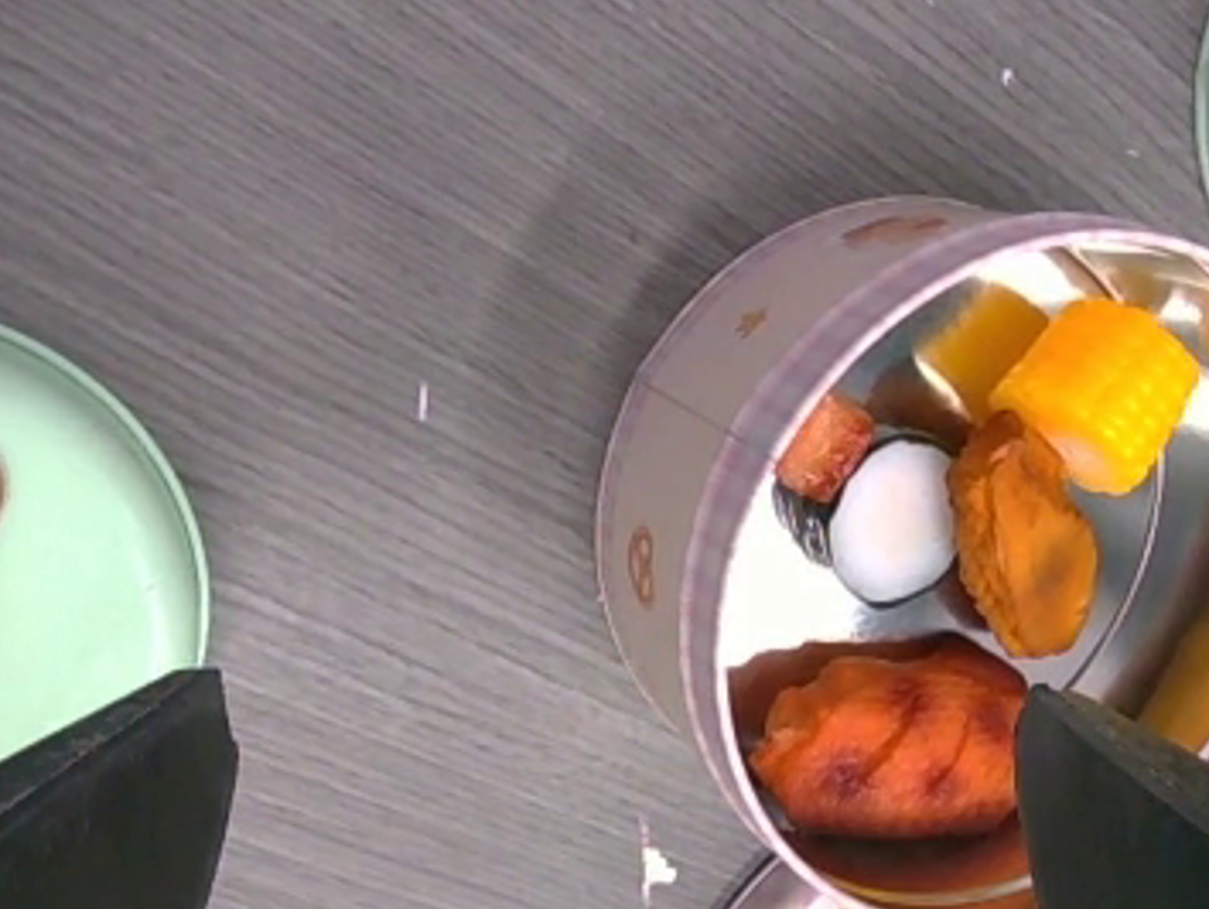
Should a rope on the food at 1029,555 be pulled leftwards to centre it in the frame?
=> yes
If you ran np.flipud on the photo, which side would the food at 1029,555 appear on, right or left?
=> right
